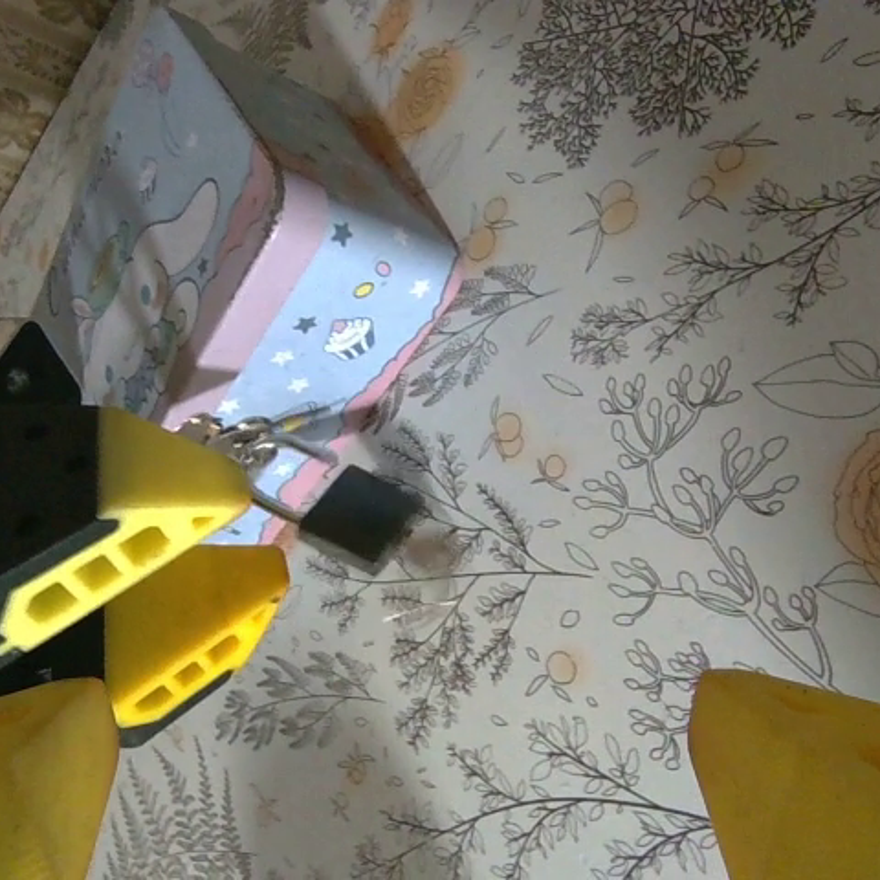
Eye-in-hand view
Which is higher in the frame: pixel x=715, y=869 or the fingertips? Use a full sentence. In the frame, the fingertips appear higher than pixel x=715, y=869.
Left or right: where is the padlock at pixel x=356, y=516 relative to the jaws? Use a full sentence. The side of the gripper that the padlock at pixel x=356, y=516 is on is the left.
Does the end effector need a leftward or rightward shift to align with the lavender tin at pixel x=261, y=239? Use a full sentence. In the photo, the lavender tin at pixel x=261, y=239 is found to the left of the gripper.
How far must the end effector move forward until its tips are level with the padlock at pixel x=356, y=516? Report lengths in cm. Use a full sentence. Looking down the gripper's axis, the fingertips are behind the padlock at pixel x=356, y=516 by 12cm.
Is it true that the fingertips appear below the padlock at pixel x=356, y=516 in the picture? Yes.
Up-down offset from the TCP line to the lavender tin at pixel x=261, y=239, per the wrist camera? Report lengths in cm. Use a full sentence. In the gripper's frame, the lavender tin at pixel x=261, y=239 sits relative to its pointing line, up or down, at 4cm up.
